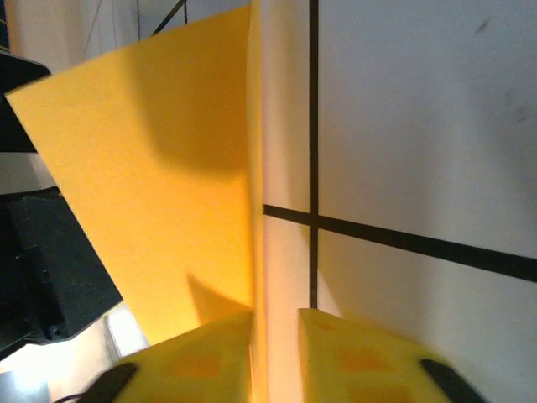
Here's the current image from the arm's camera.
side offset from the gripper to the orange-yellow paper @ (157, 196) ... left by 1.6 inches
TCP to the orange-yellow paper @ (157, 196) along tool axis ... 1.5 inches
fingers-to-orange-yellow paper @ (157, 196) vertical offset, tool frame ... up by 0.9 inches
